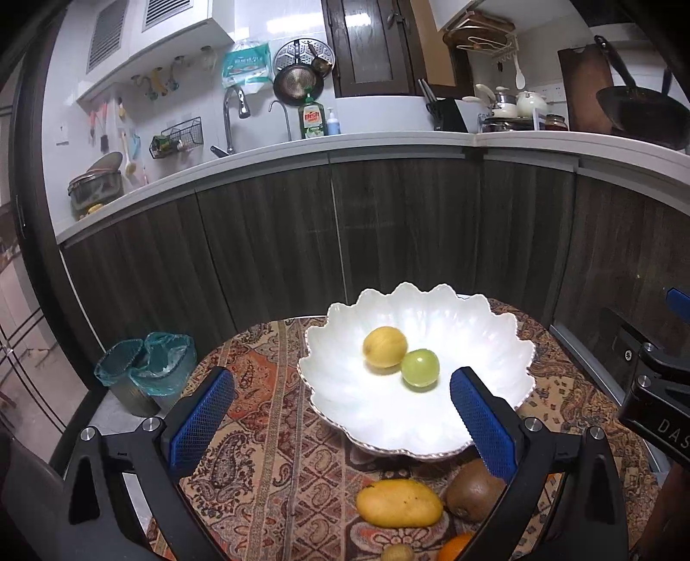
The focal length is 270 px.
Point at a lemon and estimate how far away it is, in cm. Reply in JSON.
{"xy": [384, 347], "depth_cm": 32.5}
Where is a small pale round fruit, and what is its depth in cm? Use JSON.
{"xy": [420, 367], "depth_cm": 29.2}
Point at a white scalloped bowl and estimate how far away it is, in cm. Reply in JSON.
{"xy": [387, 417], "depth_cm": 27.5}
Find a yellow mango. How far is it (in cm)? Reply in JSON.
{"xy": [389, 503], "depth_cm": 16.6}
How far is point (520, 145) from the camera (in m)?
0.422
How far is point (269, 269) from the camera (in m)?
0.778
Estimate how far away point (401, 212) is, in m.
0.716
